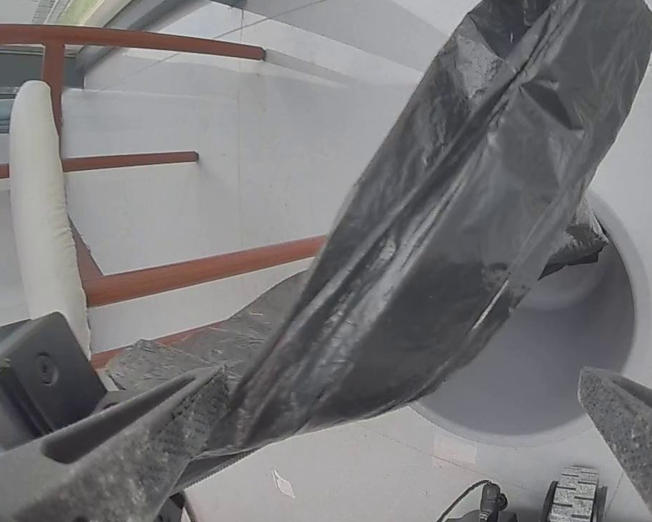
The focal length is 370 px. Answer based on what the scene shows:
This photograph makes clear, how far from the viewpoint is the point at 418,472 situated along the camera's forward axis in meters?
0.662

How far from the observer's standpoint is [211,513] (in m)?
1.641

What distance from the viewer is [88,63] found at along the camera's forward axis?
1512 millimetres

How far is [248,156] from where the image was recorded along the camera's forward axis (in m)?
0.772

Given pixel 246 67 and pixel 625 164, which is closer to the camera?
pixel 625 164

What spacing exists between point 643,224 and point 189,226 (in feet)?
3.312

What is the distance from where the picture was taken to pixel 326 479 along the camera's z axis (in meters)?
0.879

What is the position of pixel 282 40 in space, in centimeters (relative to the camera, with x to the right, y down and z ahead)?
(-9.7, -41.0, 63.4)

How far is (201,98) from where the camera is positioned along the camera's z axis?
86.1 centimetres

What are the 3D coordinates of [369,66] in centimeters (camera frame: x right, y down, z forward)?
(5.9, -29.7, 52.0)

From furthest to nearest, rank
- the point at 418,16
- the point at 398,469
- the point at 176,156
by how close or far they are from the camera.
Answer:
the point at 176,156 > the point at 398,469 > the point at 418,16

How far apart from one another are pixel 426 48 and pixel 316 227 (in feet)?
1.179

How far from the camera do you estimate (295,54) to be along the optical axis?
0.619 meters

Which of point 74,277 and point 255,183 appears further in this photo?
point 255,183

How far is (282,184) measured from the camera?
2.340 feet

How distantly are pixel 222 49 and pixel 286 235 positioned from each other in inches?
14.56

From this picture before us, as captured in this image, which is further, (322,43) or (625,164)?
(322,43)

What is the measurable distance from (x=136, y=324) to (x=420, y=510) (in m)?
1.310

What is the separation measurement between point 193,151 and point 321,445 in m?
0.763

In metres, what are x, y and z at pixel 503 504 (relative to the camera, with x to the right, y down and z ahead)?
(0.242, 0.375, 0.472)

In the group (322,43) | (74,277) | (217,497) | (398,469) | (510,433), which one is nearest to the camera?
(510,433)

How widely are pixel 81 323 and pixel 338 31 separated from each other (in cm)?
54.1

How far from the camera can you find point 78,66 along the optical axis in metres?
1.574
